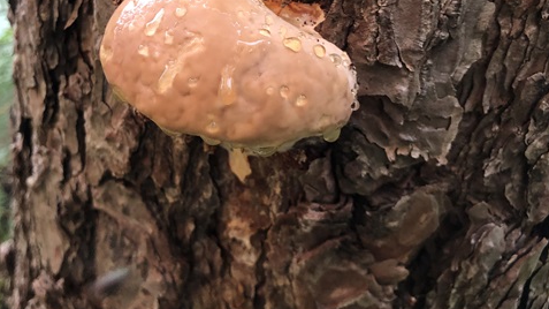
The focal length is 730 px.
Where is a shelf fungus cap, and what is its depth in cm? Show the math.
Location: (225, 62)
Endpoints: (112, 16), (349, 113)
Apparent size = √((349 − 112)² + (113 − 16)²) = 256 px
Real size ≈ 10.5 cm
Depth = focal length × real size ÷ apparent size = 730 × 10.5 ÷ 256 = 29.9 cm
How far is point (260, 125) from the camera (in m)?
0.294
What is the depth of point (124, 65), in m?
0.310
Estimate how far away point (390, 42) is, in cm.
33.3
